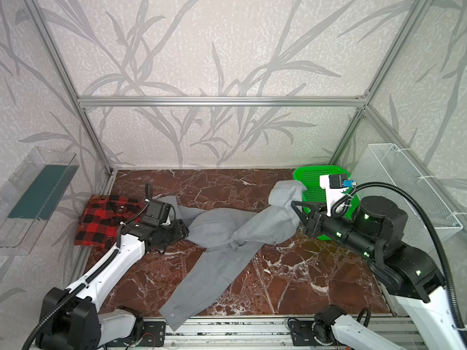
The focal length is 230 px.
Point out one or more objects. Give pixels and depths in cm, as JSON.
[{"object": "aluminium frame horizontal bar", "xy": [81, 100], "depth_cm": 96.4}]
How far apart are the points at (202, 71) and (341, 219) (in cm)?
72.9
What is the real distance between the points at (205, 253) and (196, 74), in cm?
71.2
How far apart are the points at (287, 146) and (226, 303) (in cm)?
80.6
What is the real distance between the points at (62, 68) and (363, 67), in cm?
113.2
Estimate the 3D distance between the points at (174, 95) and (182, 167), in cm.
41.8
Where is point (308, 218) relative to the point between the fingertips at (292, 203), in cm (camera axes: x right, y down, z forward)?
2.2, 3.4, -4.4
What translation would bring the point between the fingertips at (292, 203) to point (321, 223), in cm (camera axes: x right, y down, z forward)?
3.3, 3.9, -8.8
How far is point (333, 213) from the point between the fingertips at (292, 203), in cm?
12.0
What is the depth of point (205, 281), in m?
0.871
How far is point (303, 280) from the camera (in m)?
0.872
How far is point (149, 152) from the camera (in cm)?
121.6
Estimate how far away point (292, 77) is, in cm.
92.2
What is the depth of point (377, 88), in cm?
91.6
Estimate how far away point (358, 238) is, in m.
0.460
